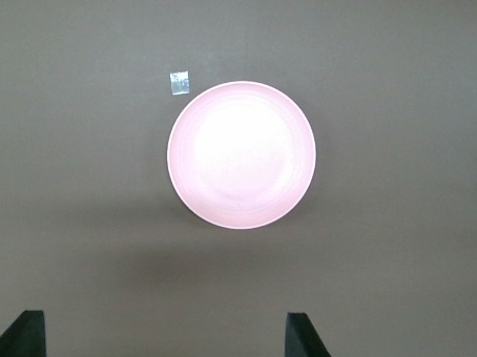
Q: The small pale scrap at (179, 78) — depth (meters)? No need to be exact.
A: Around 0.56 m.
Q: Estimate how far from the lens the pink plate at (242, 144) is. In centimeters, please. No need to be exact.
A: 55 cm from the camera.
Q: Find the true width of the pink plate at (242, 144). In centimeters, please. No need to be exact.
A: I'd say 20 cm.
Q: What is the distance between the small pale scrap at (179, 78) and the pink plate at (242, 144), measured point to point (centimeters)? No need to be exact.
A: 12 cm
